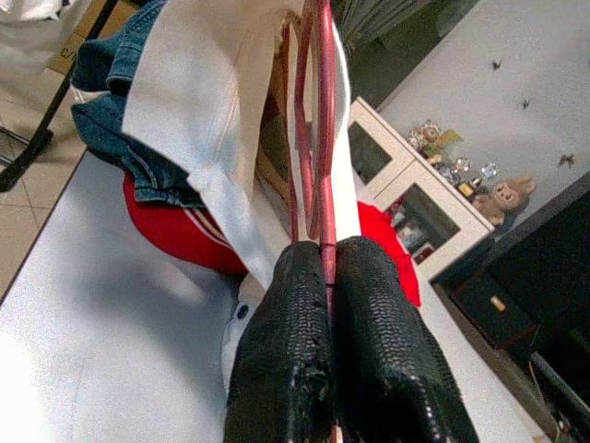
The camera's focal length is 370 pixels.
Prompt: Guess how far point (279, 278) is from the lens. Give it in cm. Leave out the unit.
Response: 7.6

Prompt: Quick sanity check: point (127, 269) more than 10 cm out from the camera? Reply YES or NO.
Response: YES.

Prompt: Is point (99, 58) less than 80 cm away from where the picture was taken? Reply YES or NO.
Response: YES.

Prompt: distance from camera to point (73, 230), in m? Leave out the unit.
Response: 0.245

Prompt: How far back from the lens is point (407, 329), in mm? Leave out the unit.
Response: 61

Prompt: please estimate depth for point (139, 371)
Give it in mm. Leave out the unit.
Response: 203

